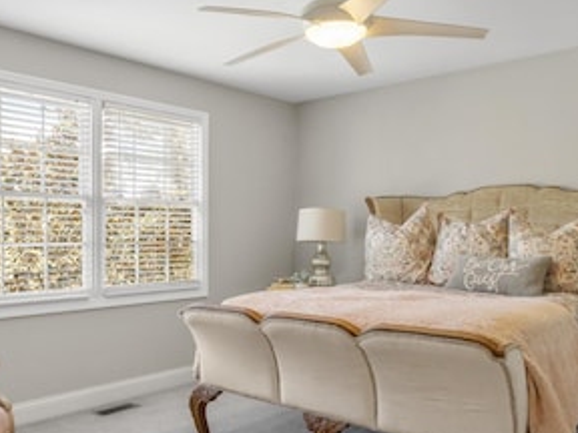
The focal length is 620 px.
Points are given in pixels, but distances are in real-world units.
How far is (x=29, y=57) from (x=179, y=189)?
1515 mm

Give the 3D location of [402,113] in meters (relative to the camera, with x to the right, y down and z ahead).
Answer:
(0.96, -0.87, 5.36)

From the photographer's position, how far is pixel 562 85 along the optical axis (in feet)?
14.7

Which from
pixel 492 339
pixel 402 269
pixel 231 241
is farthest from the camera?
pixel 231 241

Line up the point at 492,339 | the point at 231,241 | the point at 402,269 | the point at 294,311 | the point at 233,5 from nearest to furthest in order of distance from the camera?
1. the point at 492,339
2. the point at 294,311
3. the point at 233,5
4. the point at 402,269
5. the point at 231,241

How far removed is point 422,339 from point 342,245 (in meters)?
3.35

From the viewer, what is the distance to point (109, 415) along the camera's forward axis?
13.3ft

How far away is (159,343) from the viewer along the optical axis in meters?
4.79

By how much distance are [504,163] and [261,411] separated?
8.40 ft

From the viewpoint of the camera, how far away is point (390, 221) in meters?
5.09

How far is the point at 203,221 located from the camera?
203 inches

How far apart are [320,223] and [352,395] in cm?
253

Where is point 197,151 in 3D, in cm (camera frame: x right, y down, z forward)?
(-76, -54, 516)

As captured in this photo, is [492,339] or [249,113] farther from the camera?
[249,113]

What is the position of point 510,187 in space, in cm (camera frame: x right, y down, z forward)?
(162, -21, 462)

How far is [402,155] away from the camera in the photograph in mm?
5340

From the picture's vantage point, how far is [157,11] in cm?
364

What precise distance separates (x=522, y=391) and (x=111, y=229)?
3133mm

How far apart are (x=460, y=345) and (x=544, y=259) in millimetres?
1654

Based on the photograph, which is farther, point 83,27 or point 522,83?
point 522,83

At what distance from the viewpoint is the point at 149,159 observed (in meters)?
4.79

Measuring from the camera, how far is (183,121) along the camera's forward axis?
5.04 metres
